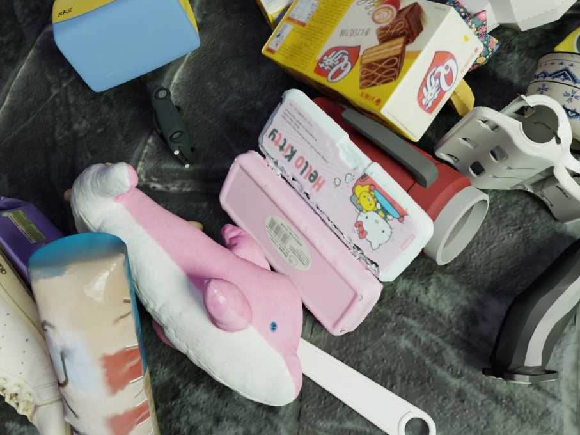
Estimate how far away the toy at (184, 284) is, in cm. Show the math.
Edge pixels: (66, 192), (300, 365)
Physical size across the view ~ 25.9 cm
Size in pixels = sqrt((300 - 66)**2 + (365 - 192)**2) = 291 px
Focal length ~ 590 px
Distance = focal length * physical size / size in pixels = 590 * 25.9 / 291 = 52.5 cm
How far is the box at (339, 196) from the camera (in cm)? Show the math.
Edge pixels: (237, 157), (378, 299)
Physical size across the view ~ 18.7 cm
Size in pixels = sqrt((378 - 237)**2 + (299 - 157)**2) = 200 px
Distance = focal length * physical size / size in pixels = 590 * 18.7 / 200 = 55.2 cm
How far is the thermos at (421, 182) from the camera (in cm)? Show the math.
Edge pixels: (313, 98), (473, 238)
Physical size across the view ~ 20.4 cm
Size in pixels = sqrt((473 - 313)**2 + (238 - 98)**2) = 213 px
Distance = focal length * physical size / size in pixels = 590 * 20.4 / 213 = 56.5 cm
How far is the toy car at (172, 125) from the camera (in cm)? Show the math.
Edge pixels: (155, 84), (185, 166)
Physical size across the view ~ 10.3 cm
Size in pixels = sqrt((185 - 155)**2 + (166 - 84)**2) = 87 px
Distance = focal length * physical size / size in pixels = 590 * 10.3 / 87 = 69.9 cm
